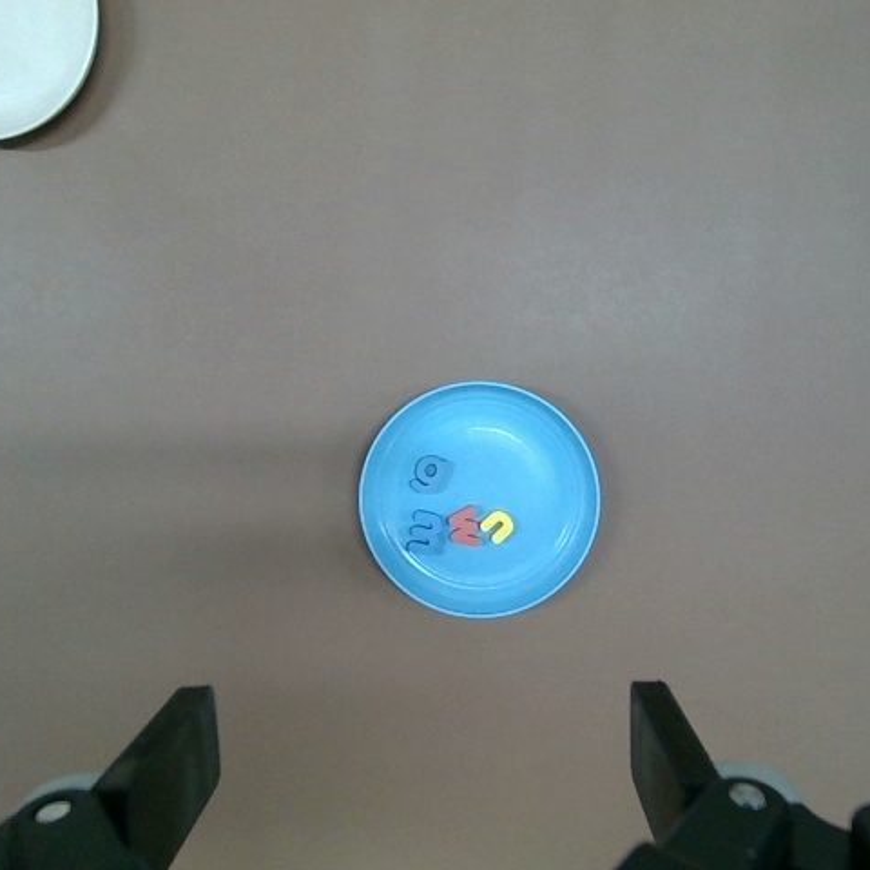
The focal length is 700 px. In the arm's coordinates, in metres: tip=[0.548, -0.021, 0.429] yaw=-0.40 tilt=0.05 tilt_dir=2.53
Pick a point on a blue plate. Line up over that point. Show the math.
Blue plate: pixel (477, 488)
Where the gripper would land: (477, 455)
Offset right in the picture ≈ 0.000 m
Offset up in the picture ≈ -0.027 m
Picture right, in the arm's axes = (cos(yaw), sin(yaw)) = (cos(-0.40), sin(-0.40)) = (0.921, -0.389)
Picture up, in the arm's axes = (-sin(yaw), cos(yaw)) = (0.389, 0.921)
Move = offset right × picture right + offset up × picture up = 0.000 × (0.921, -0.389) + (-0.027) × (0.389, 0.921) = (-0.011, -0.025) m
Target = tip + move = (0.548, -0.021) + (-0.011, -0.025) = (0.537, -0.046) m
Length of the move = √((-0.011)² + (-0.025)²) = 0.027 m
Lined up before the move (within 0.02 m)? 0.027 ≥ 0.02, so no
